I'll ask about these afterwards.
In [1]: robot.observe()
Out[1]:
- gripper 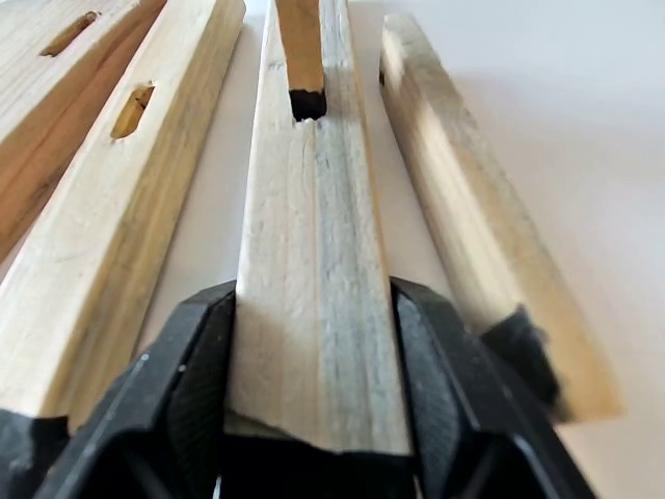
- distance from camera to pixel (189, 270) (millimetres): 108
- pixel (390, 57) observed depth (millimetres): 122
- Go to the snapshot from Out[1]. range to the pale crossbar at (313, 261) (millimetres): 80
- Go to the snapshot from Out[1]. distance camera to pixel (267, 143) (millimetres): 101
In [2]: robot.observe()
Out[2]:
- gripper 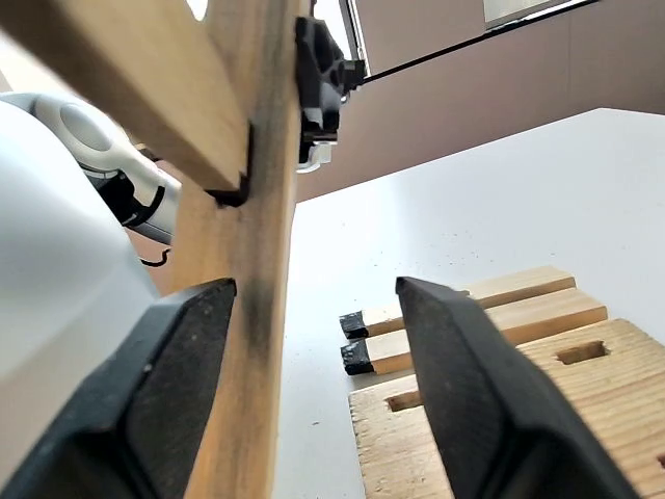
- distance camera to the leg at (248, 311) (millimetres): 114
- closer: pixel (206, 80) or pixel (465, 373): pixel (465, 373)
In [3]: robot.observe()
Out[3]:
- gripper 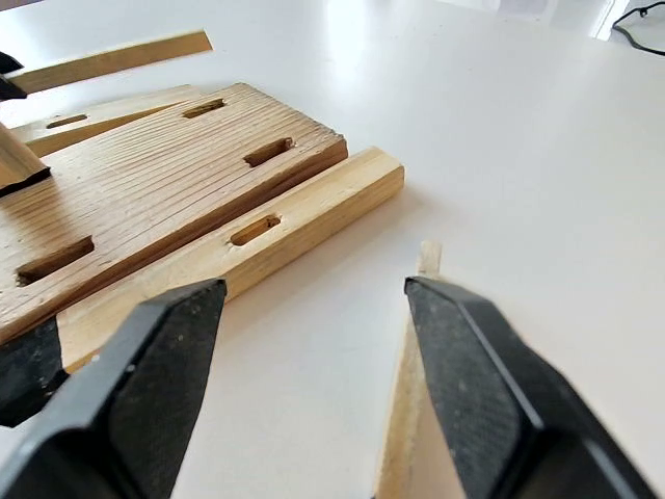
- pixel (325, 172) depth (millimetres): 197
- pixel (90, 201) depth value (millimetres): 178
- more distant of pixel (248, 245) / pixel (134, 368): pixel (248, 245)
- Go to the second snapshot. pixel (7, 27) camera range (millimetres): 54
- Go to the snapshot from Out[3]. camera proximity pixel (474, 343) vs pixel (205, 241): pixel (474, 343)
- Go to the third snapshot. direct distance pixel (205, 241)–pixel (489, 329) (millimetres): 137
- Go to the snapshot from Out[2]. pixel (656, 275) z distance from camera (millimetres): 297
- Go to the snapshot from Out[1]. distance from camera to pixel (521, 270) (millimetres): 70
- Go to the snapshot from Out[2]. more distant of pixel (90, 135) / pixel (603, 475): pixel (90, 135)
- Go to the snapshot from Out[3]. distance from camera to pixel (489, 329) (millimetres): 64
